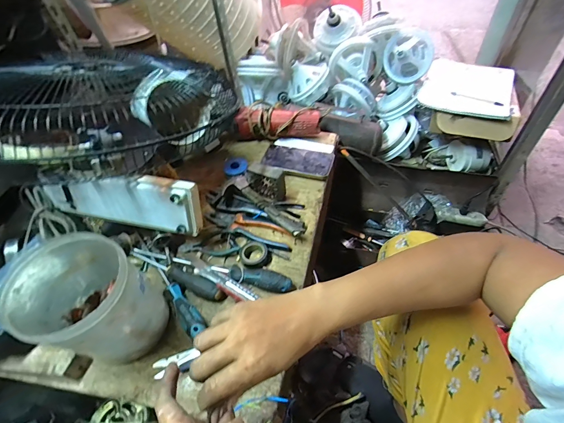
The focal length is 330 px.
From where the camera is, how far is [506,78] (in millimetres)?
885

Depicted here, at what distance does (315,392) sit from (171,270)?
1.412 ft

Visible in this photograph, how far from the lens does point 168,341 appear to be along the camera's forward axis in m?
0.55

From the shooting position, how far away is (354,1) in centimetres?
133.8

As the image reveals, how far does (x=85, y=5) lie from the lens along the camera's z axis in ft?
2.70

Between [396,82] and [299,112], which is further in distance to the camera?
[396,82]

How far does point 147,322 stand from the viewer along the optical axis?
502mm

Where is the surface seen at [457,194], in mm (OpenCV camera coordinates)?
(517, -50, 905)

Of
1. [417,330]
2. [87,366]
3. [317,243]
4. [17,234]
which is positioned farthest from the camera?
[317,243]

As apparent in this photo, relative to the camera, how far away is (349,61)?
947 millimetres

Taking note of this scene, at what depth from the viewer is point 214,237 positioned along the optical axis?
0.65 metres

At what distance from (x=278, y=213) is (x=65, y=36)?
2.136ft

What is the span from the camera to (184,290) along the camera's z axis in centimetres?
58.9

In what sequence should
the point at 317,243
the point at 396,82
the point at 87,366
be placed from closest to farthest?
the point at 87,366 → the point at 317,243 → the point at 396,82

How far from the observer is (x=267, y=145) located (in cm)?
80.2

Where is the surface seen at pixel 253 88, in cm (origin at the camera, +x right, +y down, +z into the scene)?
(-8.6, -39.0, 104.7)

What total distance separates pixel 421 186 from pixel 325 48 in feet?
1.66

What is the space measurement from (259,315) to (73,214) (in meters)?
0.49

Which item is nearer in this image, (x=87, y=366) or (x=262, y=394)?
(x=262, y=394)

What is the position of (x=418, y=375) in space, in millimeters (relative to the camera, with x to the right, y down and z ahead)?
(186, 222, 423)

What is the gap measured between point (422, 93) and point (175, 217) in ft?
3.08

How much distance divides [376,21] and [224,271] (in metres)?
0.86

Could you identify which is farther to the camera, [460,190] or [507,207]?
[507,207]
